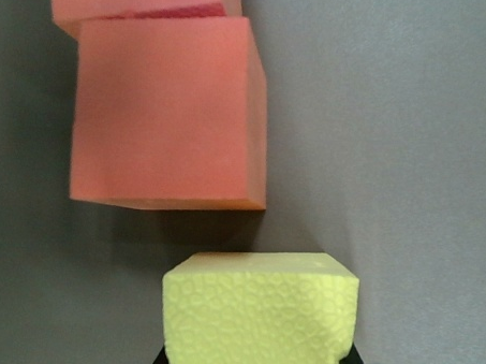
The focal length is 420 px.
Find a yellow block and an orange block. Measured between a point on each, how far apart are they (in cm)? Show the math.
Yellow block: pixel (260, 323), depth: about 12.2 cm
Orange block: pixel (170, 128), depth: about 13.5 cm
Gap across the image: about 6.7 cm
Depth gap = 13.5 - 12.2 = 1.3 cm
Total distance = sqrt(gap across the image^2 + depth gap^2) = sqrt(6.7^2 + 1.3^2) = 6.8 cm
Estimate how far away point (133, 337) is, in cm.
18.7
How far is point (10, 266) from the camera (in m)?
0.193
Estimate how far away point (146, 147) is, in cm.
13.4
